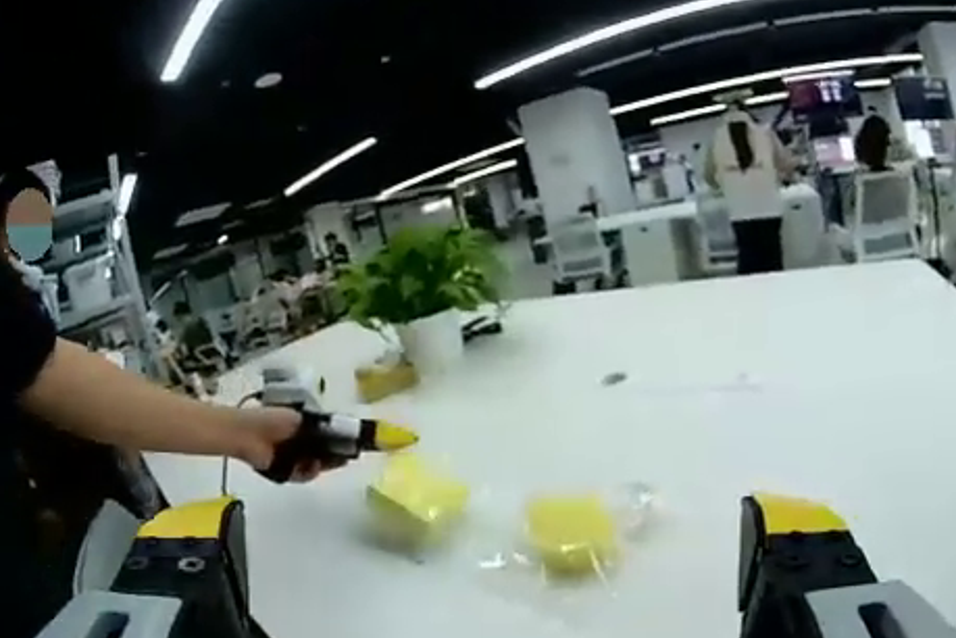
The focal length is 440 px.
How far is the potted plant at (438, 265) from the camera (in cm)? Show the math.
Actual span ≈ 26.7 cm
Opposite edges: (392, 326), (466, 230)
Span in the image = √((466 - 392)² + (326 - 230)²) = 121 px
Depth = focal length × actual span / span in the image = 440 × 26.7 / 121 = 97.1 cm
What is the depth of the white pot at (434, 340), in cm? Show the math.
Actual span ≈ 12.8 cm
Opposite edges: (405, 353), (461, 334)
Span in the image = √((461 - 405)² + (353 - 334)²) = 59 px
Depth = focal length × actual span / span in the image = 440 × 12.8 / 59 = 95.5 cm
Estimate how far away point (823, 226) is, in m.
2.277
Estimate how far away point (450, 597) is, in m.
0.329
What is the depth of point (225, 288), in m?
5.113
